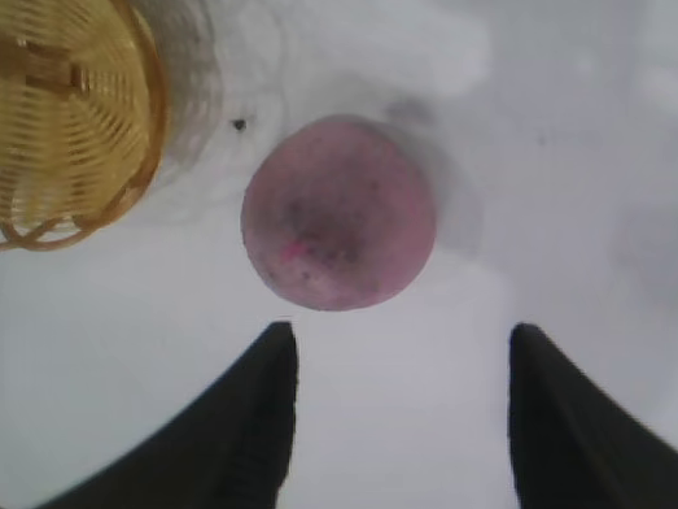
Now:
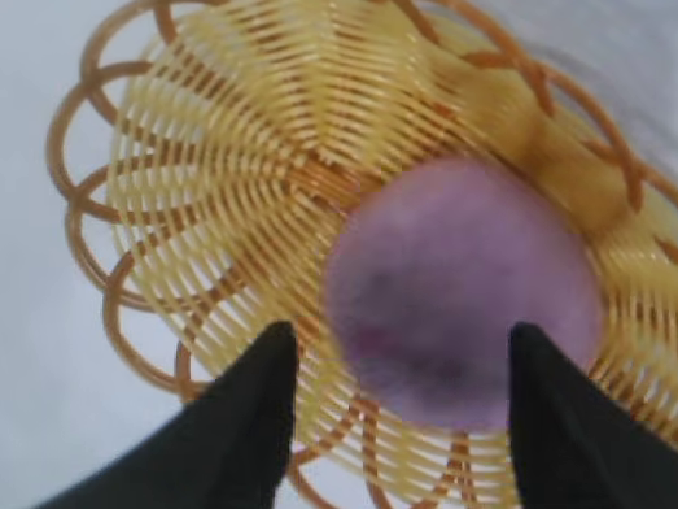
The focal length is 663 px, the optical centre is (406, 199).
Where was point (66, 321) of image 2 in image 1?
out of view
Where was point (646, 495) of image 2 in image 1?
on the gripper
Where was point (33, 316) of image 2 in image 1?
out of view
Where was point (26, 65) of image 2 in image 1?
out of view
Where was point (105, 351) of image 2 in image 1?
out of view
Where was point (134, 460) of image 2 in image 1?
on the gripper
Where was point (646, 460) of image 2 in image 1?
on the gripper
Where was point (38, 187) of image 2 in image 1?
out of view
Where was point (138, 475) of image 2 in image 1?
on the gripper
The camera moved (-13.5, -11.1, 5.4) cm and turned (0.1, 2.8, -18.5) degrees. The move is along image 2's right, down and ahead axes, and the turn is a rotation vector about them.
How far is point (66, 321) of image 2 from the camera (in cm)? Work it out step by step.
In image 1: out of view, so can't triangulate
Estimated depth ≈ 22.0 cm
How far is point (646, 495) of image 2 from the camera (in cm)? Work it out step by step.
In image 1: it moves with the camera, so can't triangulate
Estimated depth ≈ 7.1 cm
